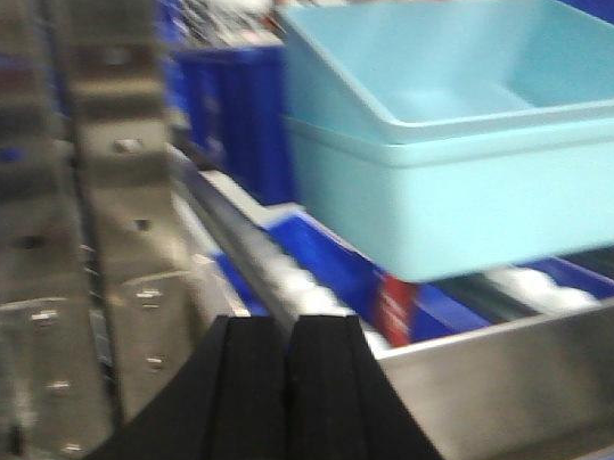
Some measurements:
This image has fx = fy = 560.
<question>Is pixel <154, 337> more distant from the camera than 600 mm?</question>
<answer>No.</answer>
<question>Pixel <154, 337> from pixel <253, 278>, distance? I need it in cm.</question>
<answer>About 9.7 cm.</answer>
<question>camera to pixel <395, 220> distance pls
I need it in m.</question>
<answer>About 0.385 m.</answer>
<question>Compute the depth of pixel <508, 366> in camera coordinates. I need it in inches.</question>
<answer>About 12.4 in.</answer>
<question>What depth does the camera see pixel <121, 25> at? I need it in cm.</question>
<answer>About 28.6 cm.</answer>
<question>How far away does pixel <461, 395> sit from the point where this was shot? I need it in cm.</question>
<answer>About 30.5 cm.</answer>
